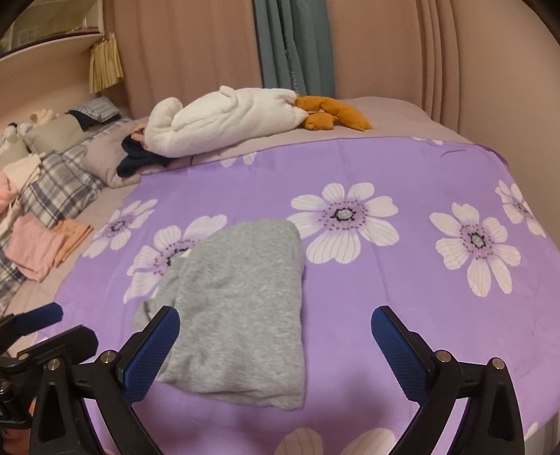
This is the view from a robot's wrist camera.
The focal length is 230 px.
- Estimate the true distance between pixel (305,146) and pixel (249,98). Answer in mm.
- 255 mm.
- How far from the camera would you say pixel (374,356) is? Answer in mm.
- 216 mm.
- Measured from the camera, is pixel (204,323) farther than pixel (422,101)?
- Nope.
- Measure pixel (422,101) to pixel (204,323), straight line. Answer in mm.
- 1588 mm.
- Please compare pixel (383,422) and pixel (249,98) and say which is nearer to the camera.
- Pixel (383,422).
- Please report the distance between the lens and pixel (314,350). Answer in mm.
- 233 mm.
- What's the distance from my viewpoint to pixel (305,146)? Answer in mm.
- 610 mm.
- I want to know how far pixel (383,422) is from pixel (314,350). Answer in mm.
- 119 mm.
